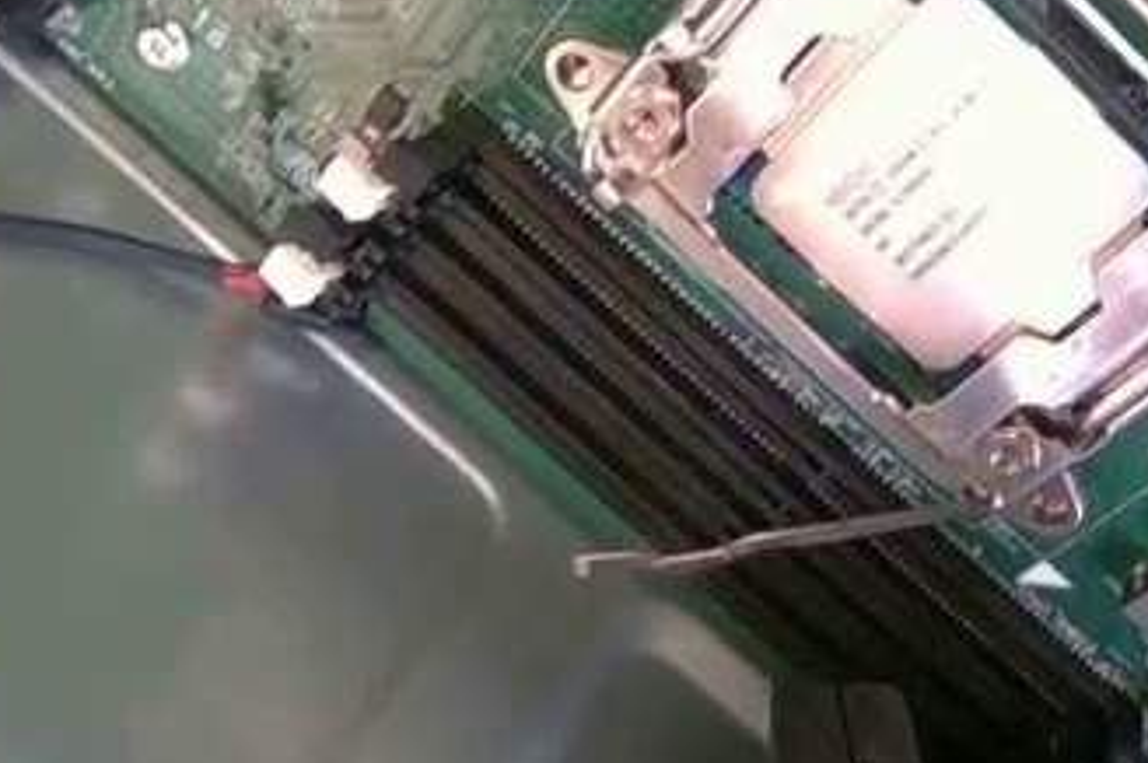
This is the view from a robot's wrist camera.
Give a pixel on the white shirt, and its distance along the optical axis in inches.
not in view
